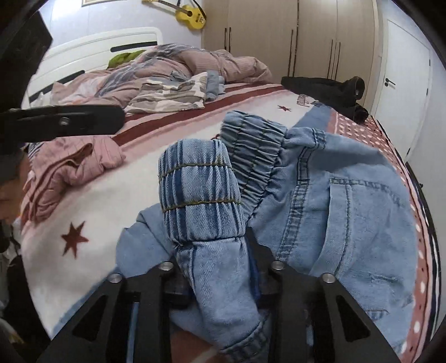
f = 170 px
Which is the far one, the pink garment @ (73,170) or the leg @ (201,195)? the pink garment
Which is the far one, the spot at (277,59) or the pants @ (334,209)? the spot at (277,59)
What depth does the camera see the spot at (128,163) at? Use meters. about 0.249 meters
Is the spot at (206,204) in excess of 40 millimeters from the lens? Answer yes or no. yes
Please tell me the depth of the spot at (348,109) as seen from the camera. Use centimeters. about 51.1 centimeters
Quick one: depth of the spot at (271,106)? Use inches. about 19.5 inches
